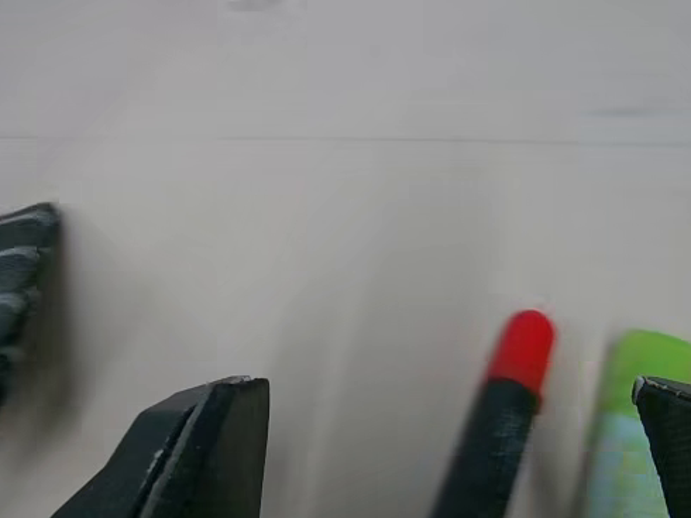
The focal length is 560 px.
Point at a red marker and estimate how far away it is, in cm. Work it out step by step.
Position in the image: (474, 493)
Edges: (441, 489), (506, 513)
Apparent size = √((506 - 441)² + (513 - 489)²) = 69 px
Real size ≈ 1.6 cm
Depth = focal length · real size / apparent size = 560 · 1.6 / 69 = 13.0 cm
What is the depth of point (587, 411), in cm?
16.0
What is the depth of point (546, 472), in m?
0.150
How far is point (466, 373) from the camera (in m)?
0.169
